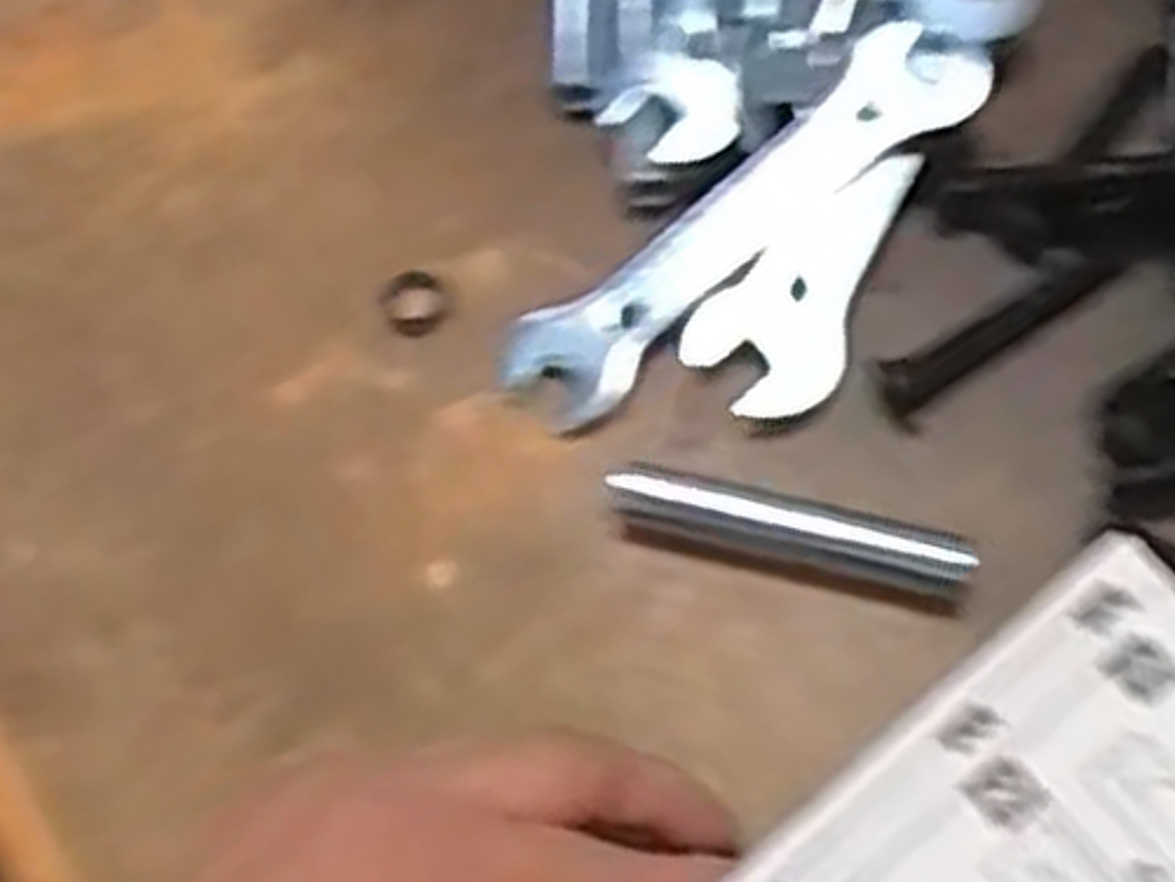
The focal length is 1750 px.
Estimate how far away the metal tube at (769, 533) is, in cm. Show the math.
Opposite edges: (606, 495), (974, 577)
True size ≈ 9.1 cm
Size in pixels = √((974 - 606)² + (577 - 495)²) = 377 px
Depth = focal length · true size / size in pixels = 1750 · 9.1 / 377 = 42.2 cm
